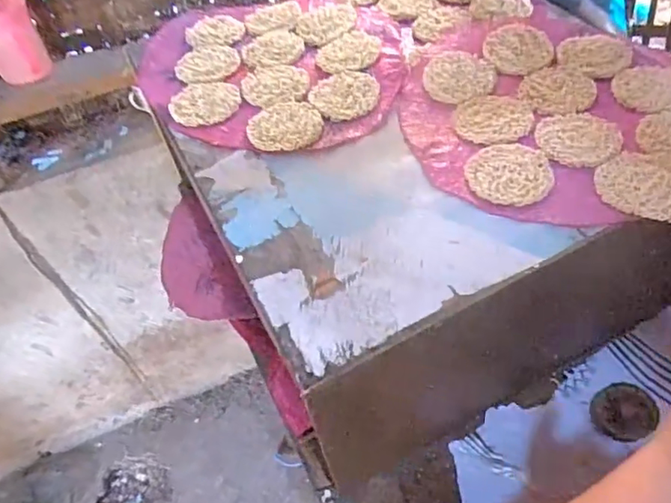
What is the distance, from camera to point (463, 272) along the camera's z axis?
0.46 metres

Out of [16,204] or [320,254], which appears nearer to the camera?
[320,254]

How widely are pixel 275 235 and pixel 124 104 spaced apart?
2.212 ft

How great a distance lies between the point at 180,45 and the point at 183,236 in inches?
10.85

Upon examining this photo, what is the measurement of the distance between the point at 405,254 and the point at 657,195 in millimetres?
227

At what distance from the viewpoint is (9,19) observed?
0.86m

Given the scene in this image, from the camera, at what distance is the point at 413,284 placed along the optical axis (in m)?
0.46

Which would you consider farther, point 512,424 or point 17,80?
point 17,80

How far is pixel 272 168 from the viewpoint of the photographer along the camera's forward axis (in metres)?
0.57

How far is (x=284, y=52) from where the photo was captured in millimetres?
704

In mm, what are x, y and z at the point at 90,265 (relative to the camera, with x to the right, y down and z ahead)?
(-464, 26, 1088)

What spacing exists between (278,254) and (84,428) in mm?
1211

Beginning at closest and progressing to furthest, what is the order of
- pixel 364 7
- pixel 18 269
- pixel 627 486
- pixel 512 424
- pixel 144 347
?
pixel 627 486 → pixel 512 424 → pixel 364 7 → pixel 18 269 → pixel 144 347

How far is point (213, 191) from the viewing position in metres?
0.55

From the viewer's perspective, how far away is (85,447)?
1.48m

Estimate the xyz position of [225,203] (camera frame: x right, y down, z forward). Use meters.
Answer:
(-0.104, -0.045, 0.540)

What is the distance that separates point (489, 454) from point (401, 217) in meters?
0.28

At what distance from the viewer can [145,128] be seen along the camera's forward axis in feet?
3.25

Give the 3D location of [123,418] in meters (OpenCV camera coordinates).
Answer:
(-0.541, 0.428, 1.462)

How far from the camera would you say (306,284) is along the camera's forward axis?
469 millimetres

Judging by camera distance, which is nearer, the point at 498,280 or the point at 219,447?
the point at 498,280

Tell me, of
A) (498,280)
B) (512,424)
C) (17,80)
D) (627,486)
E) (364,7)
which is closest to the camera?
(627,486)

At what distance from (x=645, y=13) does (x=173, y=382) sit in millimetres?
1298
